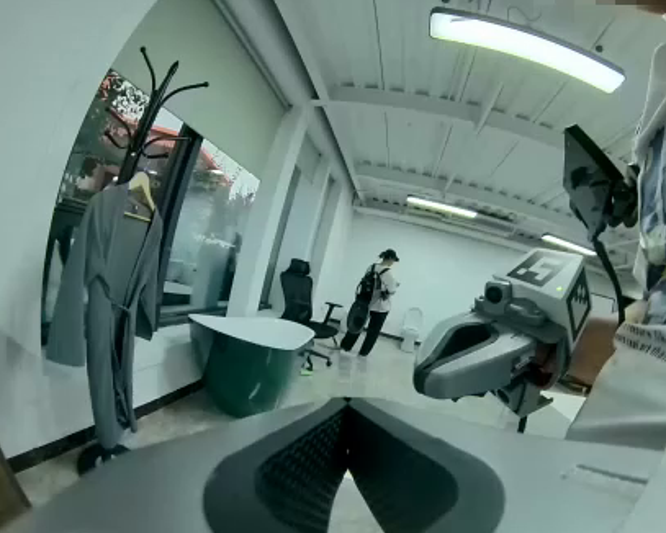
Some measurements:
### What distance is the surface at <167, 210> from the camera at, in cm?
138.2 centimeters

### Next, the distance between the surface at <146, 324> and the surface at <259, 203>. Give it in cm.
145.7 centimeters

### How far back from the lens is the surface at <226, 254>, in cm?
212.2 centimeters

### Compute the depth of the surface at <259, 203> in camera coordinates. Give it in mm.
2129 millimeters

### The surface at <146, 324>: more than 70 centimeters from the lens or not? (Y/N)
Y

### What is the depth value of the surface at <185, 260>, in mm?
1694 millimeters

